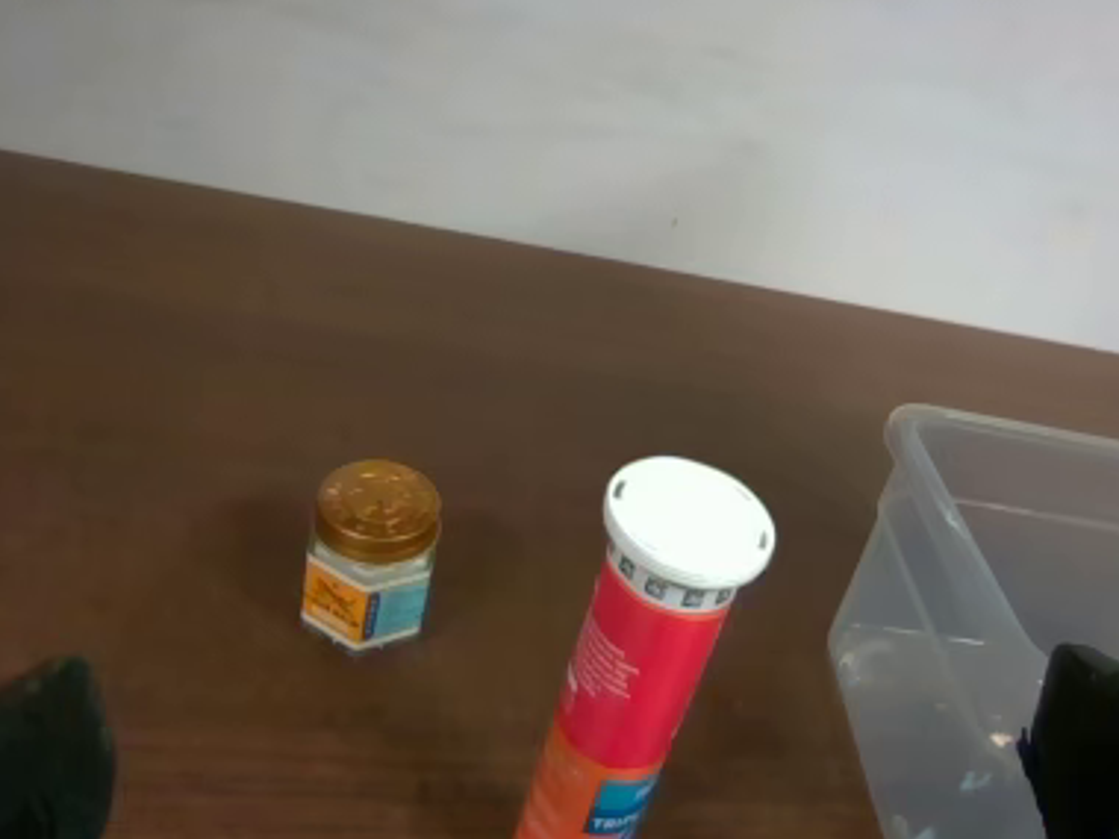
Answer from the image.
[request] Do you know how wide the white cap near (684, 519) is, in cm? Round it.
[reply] 3cm
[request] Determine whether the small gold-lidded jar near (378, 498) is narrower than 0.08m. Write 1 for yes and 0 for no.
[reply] 1
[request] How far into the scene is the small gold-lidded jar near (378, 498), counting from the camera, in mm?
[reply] 300mm
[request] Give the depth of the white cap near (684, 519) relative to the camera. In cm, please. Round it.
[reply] 18cm
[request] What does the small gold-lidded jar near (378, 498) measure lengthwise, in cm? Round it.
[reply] 6cm
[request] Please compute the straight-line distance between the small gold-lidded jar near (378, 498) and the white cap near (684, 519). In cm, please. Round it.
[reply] 15cm
